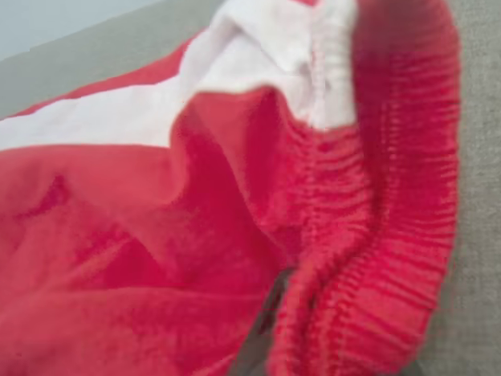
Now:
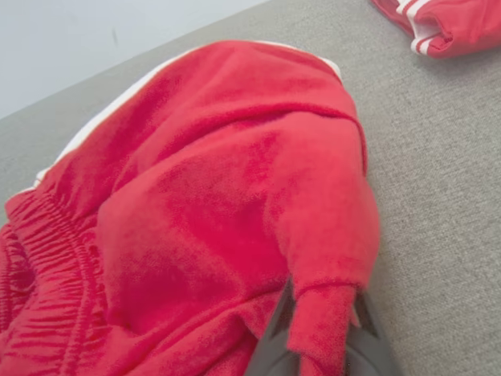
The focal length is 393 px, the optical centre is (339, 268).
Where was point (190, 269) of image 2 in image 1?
moved
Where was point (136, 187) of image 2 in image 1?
moved
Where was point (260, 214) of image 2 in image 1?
moved
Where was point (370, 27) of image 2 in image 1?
out of view
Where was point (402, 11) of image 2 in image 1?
out of view
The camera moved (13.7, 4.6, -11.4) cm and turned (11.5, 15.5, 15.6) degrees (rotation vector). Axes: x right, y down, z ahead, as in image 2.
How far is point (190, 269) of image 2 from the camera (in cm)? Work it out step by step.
Same point in image 1: it moved, so can't triangulate
Depth by eye ≈ 11.5 cm
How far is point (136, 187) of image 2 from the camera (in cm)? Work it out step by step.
Same point in image 1: it moved, so can't triangulate
Depth by eye ≈ 12.0 cm
